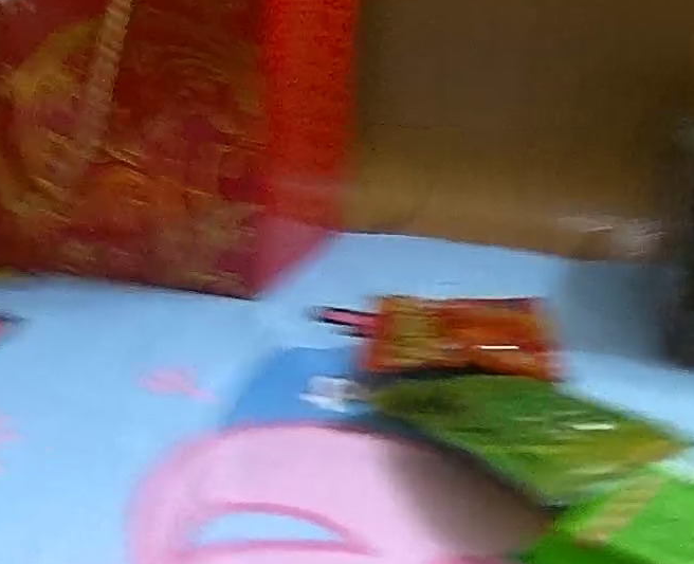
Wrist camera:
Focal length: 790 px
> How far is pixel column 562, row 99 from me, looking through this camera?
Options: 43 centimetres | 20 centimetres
43 centimetres
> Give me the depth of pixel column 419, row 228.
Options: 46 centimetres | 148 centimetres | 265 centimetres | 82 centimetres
46 centimetres
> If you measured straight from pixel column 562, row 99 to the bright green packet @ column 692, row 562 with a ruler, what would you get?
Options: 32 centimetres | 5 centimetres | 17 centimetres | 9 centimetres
32 centimetres
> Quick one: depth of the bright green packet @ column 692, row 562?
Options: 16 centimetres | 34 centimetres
16 centimetres
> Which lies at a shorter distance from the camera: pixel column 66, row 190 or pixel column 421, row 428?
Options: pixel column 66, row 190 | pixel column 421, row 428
pixel column 421, row 428
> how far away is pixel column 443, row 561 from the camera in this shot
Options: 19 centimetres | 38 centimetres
19 centimetres
